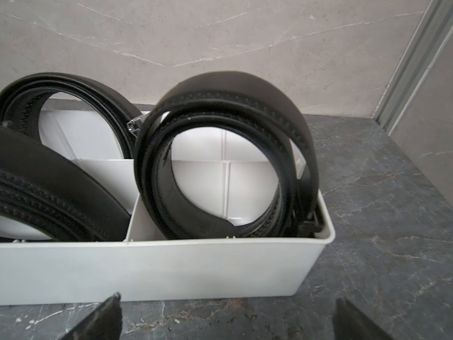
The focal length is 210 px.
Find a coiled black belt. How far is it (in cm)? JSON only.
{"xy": [229, 101], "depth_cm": 10.8}
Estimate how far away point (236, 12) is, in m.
0.368
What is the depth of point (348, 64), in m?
0.414
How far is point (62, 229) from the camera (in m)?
0.146
